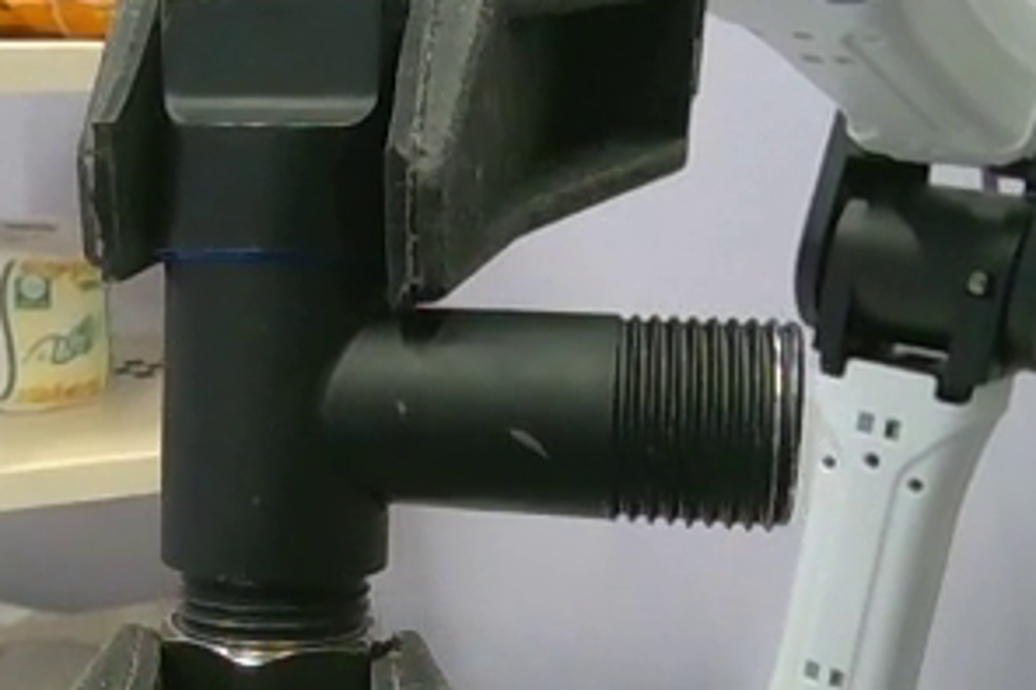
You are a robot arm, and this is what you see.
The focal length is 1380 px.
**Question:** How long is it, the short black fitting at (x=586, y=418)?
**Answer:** 4.3cm

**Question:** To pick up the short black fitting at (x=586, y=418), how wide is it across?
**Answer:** 1.8cm

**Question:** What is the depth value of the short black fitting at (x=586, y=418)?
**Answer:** 12.1cm

